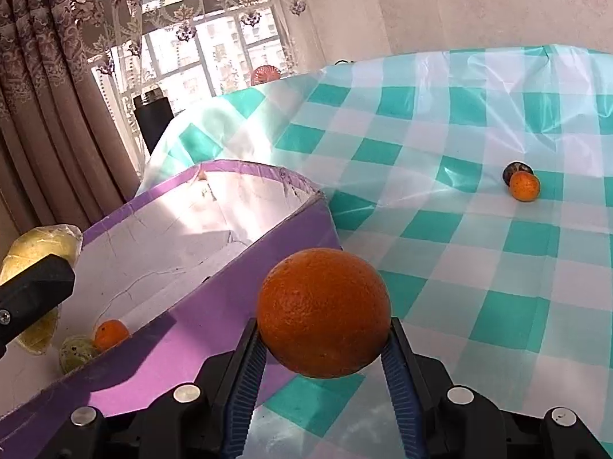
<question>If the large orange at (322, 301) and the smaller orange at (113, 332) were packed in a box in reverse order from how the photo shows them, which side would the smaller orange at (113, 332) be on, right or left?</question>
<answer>right</answer>
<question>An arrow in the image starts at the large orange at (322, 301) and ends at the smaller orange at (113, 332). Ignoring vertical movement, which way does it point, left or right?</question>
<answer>left</answer>
